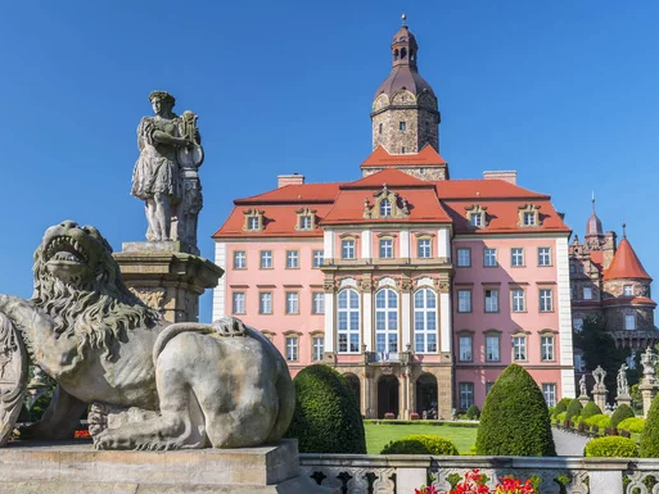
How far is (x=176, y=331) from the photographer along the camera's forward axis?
4247 mm

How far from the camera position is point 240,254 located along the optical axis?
5088cm

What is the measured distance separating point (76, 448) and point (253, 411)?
1032 mm

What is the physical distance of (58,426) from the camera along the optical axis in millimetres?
4581

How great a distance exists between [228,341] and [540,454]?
854 centimetres

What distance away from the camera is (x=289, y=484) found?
417cm

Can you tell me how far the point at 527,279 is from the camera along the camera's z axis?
49446 mm

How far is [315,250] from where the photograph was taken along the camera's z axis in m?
50.9

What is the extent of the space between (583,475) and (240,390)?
15.1ft

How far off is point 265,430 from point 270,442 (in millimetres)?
205

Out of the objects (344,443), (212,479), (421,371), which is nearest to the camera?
(212,479)

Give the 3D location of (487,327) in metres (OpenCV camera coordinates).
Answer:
(10.42, 5.34, 48.99)

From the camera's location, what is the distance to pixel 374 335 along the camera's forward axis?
46.1 meters

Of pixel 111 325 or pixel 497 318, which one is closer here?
pixel 111 325

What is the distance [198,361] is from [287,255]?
46.8m

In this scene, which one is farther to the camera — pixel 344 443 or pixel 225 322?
pixel 344 443

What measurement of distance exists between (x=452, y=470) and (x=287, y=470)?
374 centimetres

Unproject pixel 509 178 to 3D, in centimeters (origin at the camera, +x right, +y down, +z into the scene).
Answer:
(1394, -528, 5756)

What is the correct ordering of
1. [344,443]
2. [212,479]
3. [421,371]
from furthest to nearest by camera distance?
[421,371] > [344,443] > [212,479]

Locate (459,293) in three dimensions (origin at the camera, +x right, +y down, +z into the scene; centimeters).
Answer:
(868, 309, 4966)

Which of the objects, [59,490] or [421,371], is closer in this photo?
[59,490]

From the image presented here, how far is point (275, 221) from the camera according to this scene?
2029 inches

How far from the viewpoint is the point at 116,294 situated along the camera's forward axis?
4.49 m
